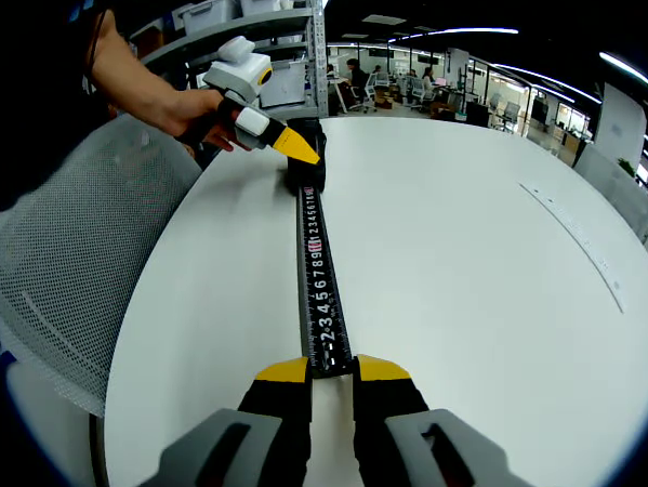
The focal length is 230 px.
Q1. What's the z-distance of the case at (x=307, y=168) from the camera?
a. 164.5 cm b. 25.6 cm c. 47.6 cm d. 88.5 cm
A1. b

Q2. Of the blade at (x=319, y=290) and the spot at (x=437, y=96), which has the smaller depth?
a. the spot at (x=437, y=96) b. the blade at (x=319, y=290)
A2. b

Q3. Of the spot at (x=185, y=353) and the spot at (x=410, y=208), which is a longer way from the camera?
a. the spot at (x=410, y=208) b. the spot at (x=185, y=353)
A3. a

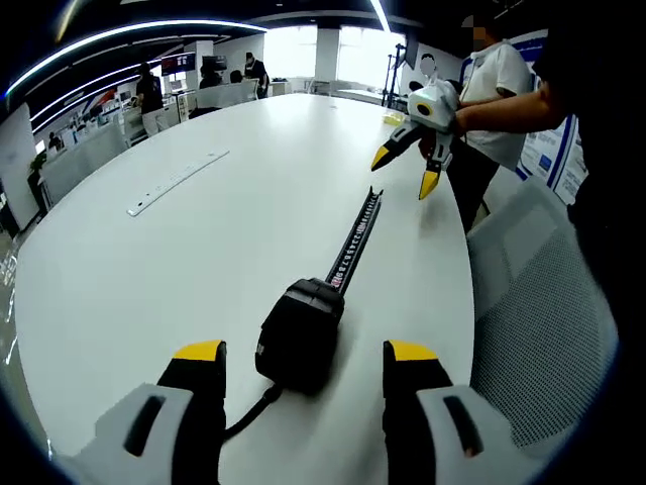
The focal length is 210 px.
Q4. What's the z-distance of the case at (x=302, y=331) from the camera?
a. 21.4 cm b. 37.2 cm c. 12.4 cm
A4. c

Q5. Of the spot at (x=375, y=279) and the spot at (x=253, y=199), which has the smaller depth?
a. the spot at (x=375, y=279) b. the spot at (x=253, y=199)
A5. a

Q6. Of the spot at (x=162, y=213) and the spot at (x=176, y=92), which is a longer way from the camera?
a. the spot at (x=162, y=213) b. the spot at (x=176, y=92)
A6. b

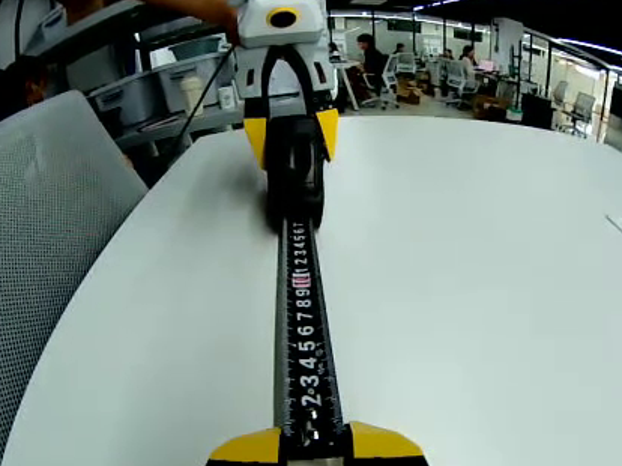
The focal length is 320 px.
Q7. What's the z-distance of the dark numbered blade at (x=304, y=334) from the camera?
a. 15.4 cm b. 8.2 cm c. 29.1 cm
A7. a

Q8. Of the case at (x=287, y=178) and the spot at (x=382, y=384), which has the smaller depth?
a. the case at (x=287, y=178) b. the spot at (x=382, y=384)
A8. b

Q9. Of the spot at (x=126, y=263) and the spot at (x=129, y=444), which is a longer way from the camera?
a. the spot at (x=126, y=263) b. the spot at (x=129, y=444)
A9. a

